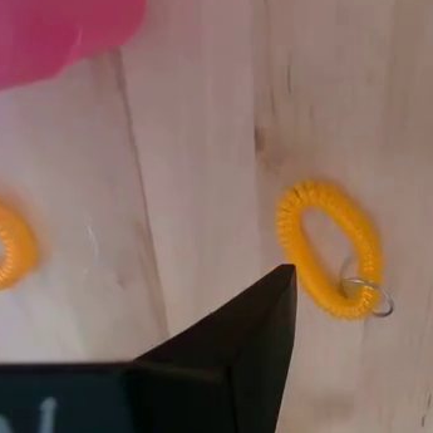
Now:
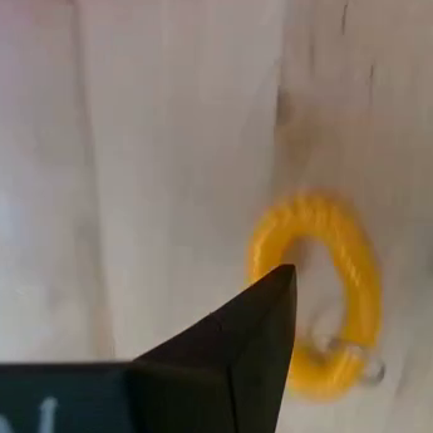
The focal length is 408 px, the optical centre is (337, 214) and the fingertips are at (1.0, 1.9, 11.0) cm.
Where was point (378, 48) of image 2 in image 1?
[313, 97]
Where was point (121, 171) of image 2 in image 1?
[163, 192]
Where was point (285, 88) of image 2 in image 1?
[259, 126]
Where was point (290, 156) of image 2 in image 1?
[268, 168]
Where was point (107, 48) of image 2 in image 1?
[145, 116]
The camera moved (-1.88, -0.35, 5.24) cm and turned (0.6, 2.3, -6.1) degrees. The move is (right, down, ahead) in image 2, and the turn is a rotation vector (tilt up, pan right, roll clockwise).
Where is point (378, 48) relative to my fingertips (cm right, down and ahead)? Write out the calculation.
In image 1: (313, 97)
Lens distortion: small
Without the rotation = (313, 97) rotated by (-0.6, -2.3, 6.1) degrees = (309, 99)
Shift in x = 309 - 378 = -69 px
Pixels from centre = 309 - 337 = -28 px
Depth = (focal length * move right - pixels from centre * move ahead) / shift = (408 * (-1.88) - (-28) * 5.24) / (-69) = (-767.04 - (-146.72)) / (-69) = -620.32 / (-69) = 9.0 cm
Right of the camera = (x - centre x) * depth / focal length = (378 - 337) * 9.0 / 408 = 0.9 cm
Down from the camera = (y - centre y) * depth / focal length = (48 - 214) * 9.0 / 408 = -3.7 cm
Offset = (right, down, depth) - fingertips = (0.9, -3.7, 9.0) - (1.0, 1.9, 11.0) = (-0.1, -5.6, -2.0) cm
Would the fingertips close on that exact spot? no
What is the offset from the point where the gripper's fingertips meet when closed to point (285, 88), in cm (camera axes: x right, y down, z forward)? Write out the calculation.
In image 1: (259, 126)
Lens distortion: small
Without the rotation = (259, 126) rotated by (-0.6, -2.3, 6.1) degrees = (252, 121)
Shift in x = 252 - 285 = -33 px
Pixels from centre = 252 - 337 = -85 px
Depth = (focal length * move right - pixels from centre * move ahead) / shift = (408 * (-1.88) - (-85) * 5.24) / (-33) = (-767.04 - (-445.4)) / (-33) = -321.64 / (-33) = 9.7 cm
Right of the camera = (x - centre x) * depth / focal length = (285 - 337) * 9.7 / 408 = -1.2 cm
Down from the camera = (y - centre y) * depth / focal length = (88 - 214) * 9.7 / 408 = -3.0 cm
Offset = (right, down, depth) - fingertips = (-1.2, -3.0, 9.7) - (1.0, 1.9, 11.0) = (-2.2, -4.9, -1.3) cm
Would the fingertips close on that exact spot? no
